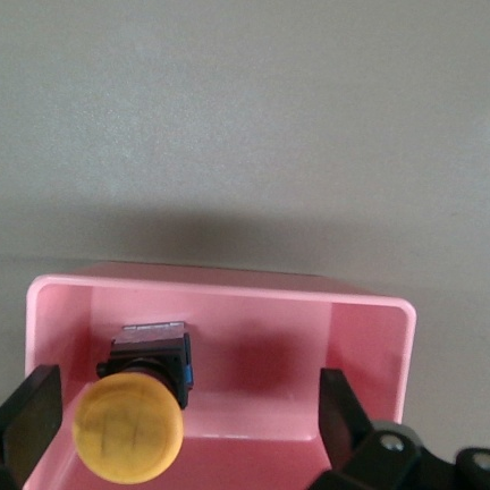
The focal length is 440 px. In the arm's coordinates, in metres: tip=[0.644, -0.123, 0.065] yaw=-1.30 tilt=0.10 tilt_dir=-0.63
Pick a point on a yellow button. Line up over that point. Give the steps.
Yellow button: at (129, 429)
Where the gripper would land: (191, 338)
Offset right in the image ≈ -0.023 m
Offset up in the image ≈ -0.010 m
Image right, in the arm's axes = (cos(yaw), sin(yaw)) = (cos(-1.30), sin(-1.30)) = (0.267, -0.964)
Image up, in the arm's axes = (-sin(yaw), cos(yaw)) = (0.964, 0.267)
Move = offset right * image right + offset up * image up = -0.023 * (0.267, -0.964) + (-0.010) * (0.964, 0.267) = (-0.016, 0.020) m
Goal = tip + move = (0.644, -0.123) + (-0.016, 0.020) = (0.628, -0.103) m
Distance to move = sqrt((-0.016)^2 + 0.020^2) = 0.026 m
Lined up already (within 0.02 m)? 0.026 >= 0.02, so no
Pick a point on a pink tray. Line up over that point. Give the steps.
Pink tray: at (220, 286)
Where the gripper would land: (191, 338)
Offset right in the image ≈ 0.011 m
Offset up in the image ≈ 0.034 m
Image right, in the arm's axes = (cos(yaw), sin(yaw)) = (cos(-1.30), sin(-1.30)) = (0.267, -0.964)
Image up, in the arm's axes = (-sin(yaw), cos(yaw)) = (0.964, 0.267)
Move = offset right * image right + offset up * image up = 0.011 * (0.267, -0.964) + 0.034 * (0.964, 0.267) = (0.036, -0.002) m
Goal = tip + move = (0.644, -0.123) + (0.036, -0.002) = (0.680, -0.125) m
Distance to move = sqrt(0.036^2 + (-0.002)^2) = 0.036 m
Lined up already (within 0.02 m)? 0.036 >= 0.02, so no
